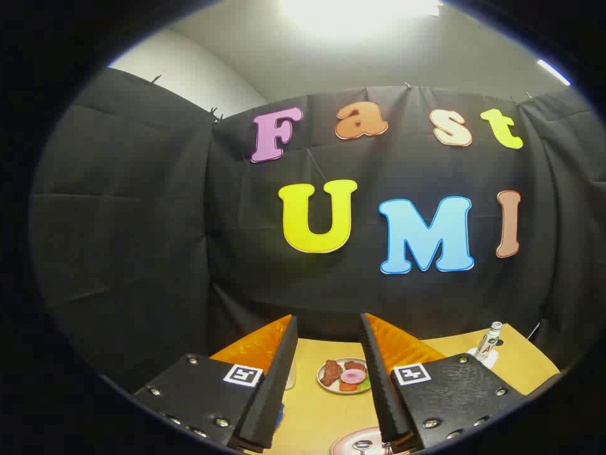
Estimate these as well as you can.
Between the surface at (292, 115) and the surface at (500, 232), the more distant from the lens is the surface at (292, 115).
The distance from the camera to the small square black-and-white marker at (242, 375) is 6.0 cm.
The distance between the camera and the surface at (362, 380) comes out to 45.3 cm.
